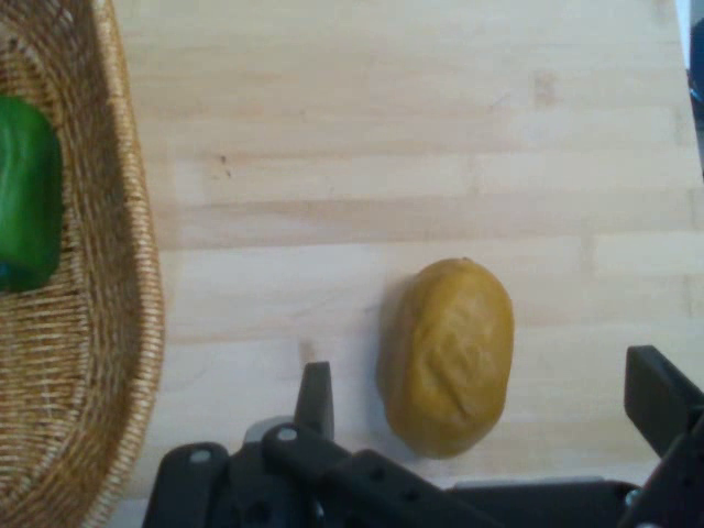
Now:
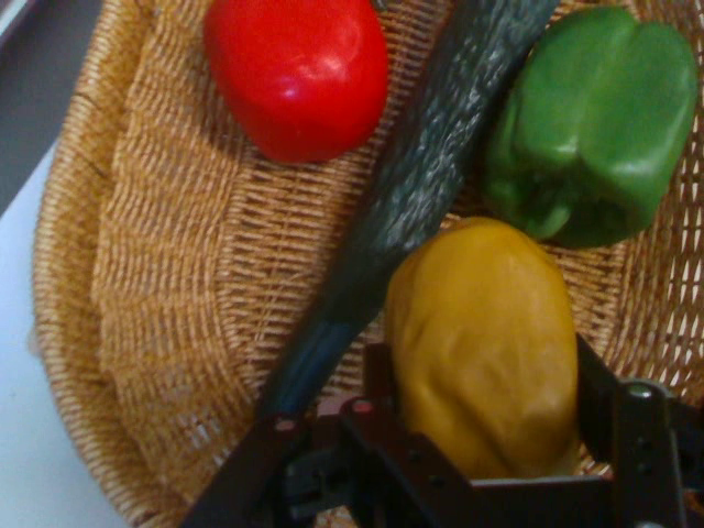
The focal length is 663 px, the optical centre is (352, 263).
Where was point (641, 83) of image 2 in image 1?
out of view
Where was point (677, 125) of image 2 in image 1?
[4, 185]
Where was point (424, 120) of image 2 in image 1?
out of view
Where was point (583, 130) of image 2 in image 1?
out of view
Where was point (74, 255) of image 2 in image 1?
out of view
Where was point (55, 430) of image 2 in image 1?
out of view
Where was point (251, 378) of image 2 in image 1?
out of view
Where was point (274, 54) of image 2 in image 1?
out of view
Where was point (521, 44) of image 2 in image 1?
out of view
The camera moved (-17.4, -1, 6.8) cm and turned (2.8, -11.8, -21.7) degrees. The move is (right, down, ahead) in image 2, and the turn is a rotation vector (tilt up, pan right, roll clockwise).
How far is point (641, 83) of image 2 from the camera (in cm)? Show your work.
Match in image 1: out of view, so can't triangulate
Depth by eye ≈ 23.4 cm
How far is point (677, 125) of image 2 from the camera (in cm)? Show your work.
Match in image 1: (4, 185)
Lens distortion: small
Corrected for the turn = (4, 185) rotated by (-2.8, 11.8, 21.7) degrees = (204, 133)
Parallax in x = 204 − 677 = -473 px
Pixels from centre = 204 − 352 = -148 px
Depth = (focal length × move right − pixels from centre × move ahead) / parallax = (663 × (-17.4) − (-148) × 6.8) / (-473) = (-11536.2 − (-1006.4)) / (-473) = -10529.8 / (-473) = 22.3 cm
